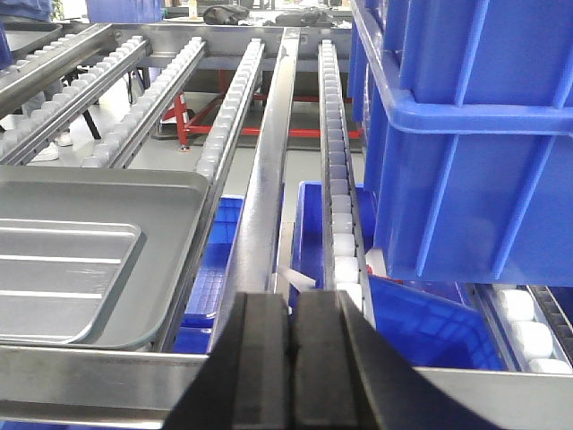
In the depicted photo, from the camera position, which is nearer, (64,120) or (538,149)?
(538,149)

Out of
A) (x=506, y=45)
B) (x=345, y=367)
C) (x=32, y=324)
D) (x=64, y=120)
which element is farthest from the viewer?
(x=64, y=120)

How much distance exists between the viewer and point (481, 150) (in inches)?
12.72

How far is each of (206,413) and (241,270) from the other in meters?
0.319

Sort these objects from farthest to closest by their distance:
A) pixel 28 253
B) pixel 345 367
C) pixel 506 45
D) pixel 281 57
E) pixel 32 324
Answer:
pixel 281 57
pixel 28 253
pixel 32 324
pixel 506 45
pixel 345 367

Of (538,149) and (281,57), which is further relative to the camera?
(281,57)

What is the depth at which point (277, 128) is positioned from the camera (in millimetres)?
675

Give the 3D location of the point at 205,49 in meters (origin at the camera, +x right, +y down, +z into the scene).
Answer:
(-0.214, -0.396, 1.167)

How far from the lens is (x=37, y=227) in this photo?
459mm

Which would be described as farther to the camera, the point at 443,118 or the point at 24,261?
the point at 24,261

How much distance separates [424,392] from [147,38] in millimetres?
1256

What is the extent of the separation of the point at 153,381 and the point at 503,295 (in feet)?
1.013

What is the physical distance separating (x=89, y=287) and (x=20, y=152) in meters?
0.376

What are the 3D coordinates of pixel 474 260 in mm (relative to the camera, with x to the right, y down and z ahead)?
(160, 52, 379)

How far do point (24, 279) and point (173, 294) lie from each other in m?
0.146

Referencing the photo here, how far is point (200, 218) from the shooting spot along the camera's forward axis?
0.471 m

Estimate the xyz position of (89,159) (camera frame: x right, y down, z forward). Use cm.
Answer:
(-26.3, -5.3, 59.2)

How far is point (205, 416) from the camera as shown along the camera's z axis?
0.068 meters

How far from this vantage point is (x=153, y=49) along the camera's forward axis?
3.908ft

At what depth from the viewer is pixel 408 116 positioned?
29.9 centimetres

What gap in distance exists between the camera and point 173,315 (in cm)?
35.0

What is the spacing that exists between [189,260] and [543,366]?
0.307 metres

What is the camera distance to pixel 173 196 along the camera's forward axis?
506mm
